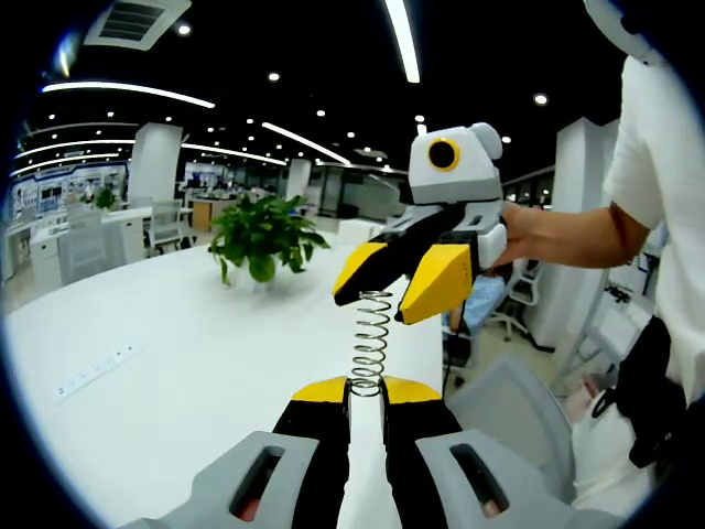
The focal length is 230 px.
Estimate the real-world distance between the spot at pixel (311, 266) and the spot at pixel (357, 270). (in centimeters) Round it.
=> 93 cm
Estimate the real-world distance between the spot at pixel (357, 436) and the spot at pixel (220, 297). (in centimeters) Round it.
=> 55 cm
Estimate the real-world distance between the spot at pixel (291, 314) and the spot at pixel (474, 161). (in centimeters) Round it.
=> 57 cm
From the camera, how far is the spot at pixel (474, 161) (centimeters)? Round it.
=> 15 cm
Quick sanity check: the spot at pixel (311, 266) more than 200 cm out from the camera? (yes/no)
=> no
Work out whether the spot at pixel (220, 297) or the spot at pixel (242, 347) is the more distant one.
=> the spot at pixel (220, 297)
